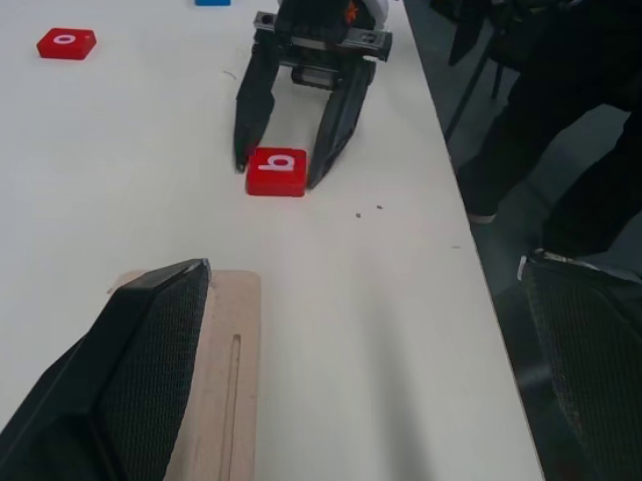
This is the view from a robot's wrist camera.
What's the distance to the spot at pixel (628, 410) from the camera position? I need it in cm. 6.7 cm
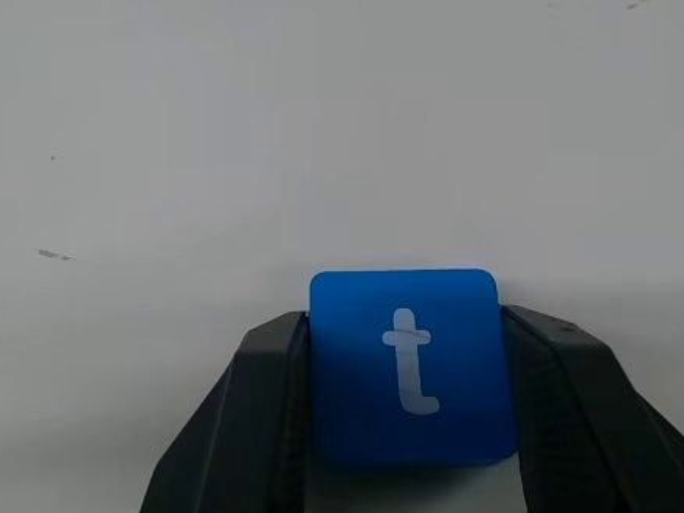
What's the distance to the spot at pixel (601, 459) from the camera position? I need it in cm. 6.2 cm
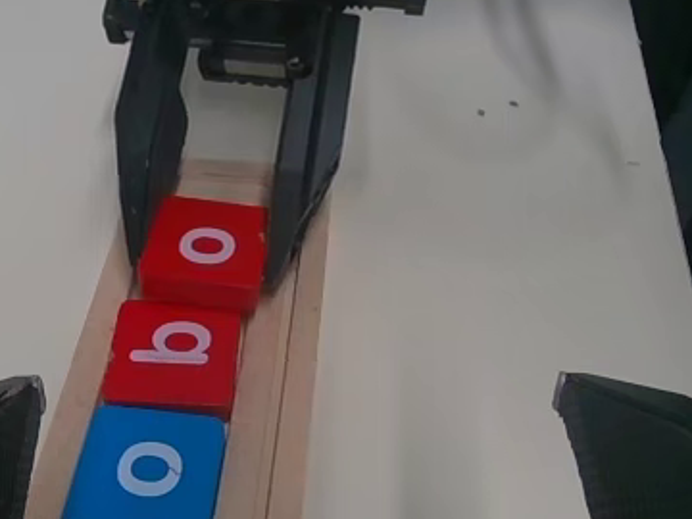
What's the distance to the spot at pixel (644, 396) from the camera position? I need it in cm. 9.4 cm
